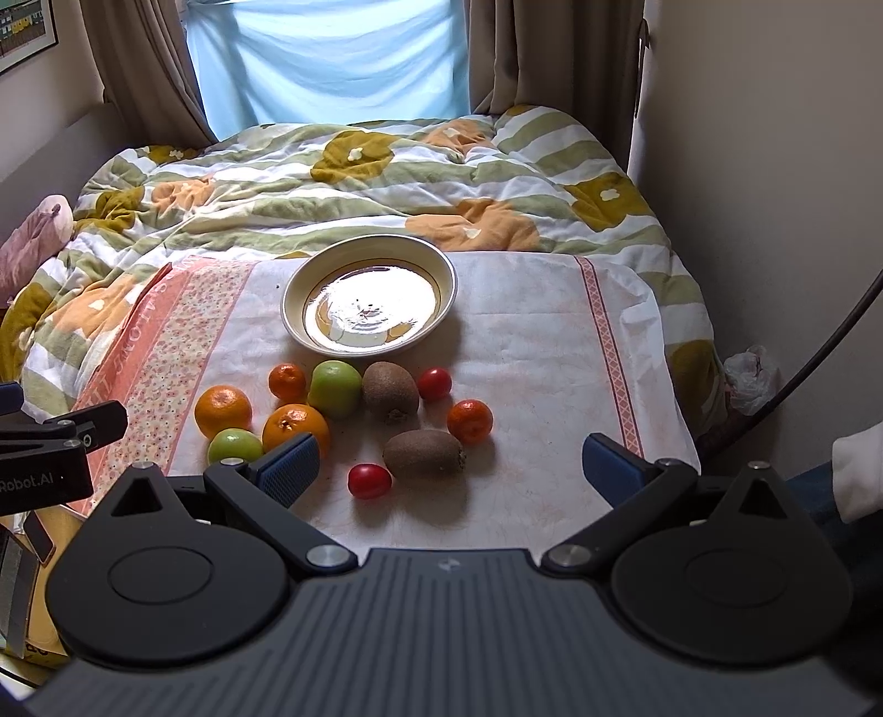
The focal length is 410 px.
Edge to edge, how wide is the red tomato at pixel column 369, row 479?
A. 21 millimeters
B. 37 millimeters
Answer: B
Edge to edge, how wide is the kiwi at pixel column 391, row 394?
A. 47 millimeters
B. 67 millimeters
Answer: A
